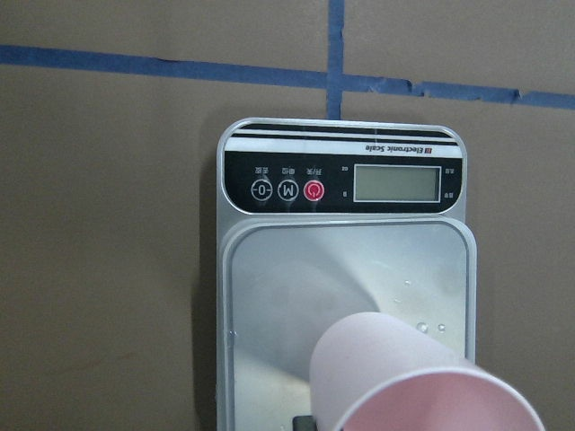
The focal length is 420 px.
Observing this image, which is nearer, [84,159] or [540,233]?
[84,159]

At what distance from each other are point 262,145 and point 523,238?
0.624ft

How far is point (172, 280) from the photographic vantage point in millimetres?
237

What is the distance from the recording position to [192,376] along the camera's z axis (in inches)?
9.58

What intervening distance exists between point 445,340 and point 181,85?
0.678ft

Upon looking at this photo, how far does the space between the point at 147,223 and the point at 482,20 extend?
242 mm

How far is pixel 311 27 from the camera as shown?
0.24 metres

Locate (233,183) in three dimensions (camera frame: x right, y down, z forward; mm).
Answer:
(-29, -18, 223)

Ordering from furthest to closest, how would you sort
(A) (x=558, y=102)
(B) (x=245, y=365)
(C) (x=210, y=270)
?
(A) (x=558, y=102), (C) (x=210, y=270), (B) (x=245, y=365)

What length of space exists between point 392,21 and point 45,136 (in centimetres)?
20.8

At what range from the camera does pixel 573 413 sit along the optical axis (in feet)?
0.99

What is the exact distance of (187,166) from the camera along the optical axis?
234 millimetres

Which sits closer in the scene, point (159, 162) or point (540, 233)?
point (159, 162)

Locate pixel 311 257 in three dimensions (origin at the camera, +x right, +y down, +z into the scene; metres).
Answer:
(0.012, 0.021, 0.220)

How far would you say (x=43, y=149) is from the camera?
21.9cm

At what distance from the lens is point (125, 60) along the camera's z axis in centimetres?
22.4

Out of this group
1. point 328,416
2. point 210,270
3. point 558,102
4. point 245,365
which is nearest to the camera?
point 328,416

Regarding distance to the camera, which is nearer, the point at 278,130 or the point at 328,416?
the point at 328,416

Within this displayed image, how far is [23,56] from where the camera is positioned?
0.21m

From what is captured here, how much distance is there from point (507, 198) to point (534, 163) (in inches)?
1.22

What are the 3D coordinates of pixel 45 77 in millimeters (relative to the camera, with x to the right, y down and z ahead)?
(-126, -73, 216)

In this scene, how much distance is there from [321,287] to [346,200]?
5.1 cm

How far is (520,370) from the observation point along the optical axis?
290 mm
